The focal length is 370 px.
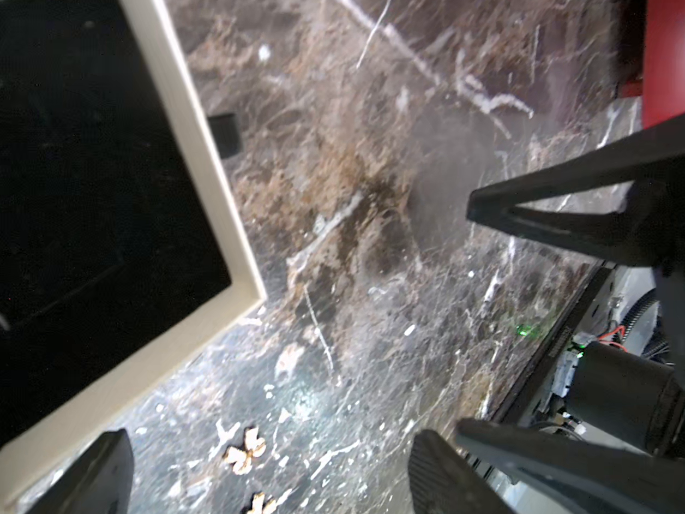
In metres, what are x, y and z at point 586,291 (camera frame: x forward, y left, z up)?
(0.368, -0.204, -0.027)

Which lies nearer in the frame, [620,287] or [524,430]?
[524,430]

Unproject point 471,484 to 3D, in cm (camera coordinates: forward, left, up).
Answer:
(8.1, -2.4, -4.2)

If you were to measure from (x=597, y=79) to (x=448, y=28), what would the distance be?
18.3 cm

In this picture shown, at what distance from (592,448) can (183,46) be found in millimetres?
149

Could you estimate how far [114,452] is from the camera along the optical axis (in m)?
0.08

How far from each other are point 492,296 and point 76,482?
0.24 meters

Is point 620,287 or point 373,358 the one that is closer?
point 373,358

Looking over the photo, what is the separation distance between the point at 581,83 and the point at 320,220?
232 mm

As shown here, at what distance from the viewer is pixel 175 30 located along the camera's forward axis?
0.288ft

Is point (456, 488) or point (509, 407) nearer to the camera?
point (456, 488)

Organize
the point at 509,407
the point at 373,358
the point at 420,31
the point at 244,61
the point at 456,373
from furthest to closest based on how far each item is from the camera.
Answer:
the point at 509,407 → the point at 456,373 → the point at 373,358 → the point at 420,31 → the point at 244,61

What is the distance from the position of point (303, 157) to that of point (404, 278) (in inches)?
3.32

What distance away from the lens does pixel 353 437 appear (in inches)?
7.39

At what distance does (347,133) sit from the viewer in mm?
140

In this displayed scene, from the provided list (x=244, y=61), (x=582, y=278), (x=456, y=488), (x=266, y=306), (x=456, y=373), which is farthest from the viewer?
(x=582, y=278)

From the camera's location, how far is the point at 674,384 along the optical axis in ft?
1.03

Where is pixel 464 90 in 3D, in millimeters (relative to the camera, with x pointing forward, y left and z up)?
(186, -55, 74)

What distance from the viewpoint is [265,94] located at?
11.1cm

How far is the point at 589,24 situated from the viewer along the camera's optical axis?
0.27 meters

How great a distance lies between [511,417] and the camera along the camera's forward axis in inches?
12.48

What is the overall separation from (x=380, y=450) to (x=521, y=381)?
17.0cm

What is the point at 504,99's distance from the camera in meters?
0.21
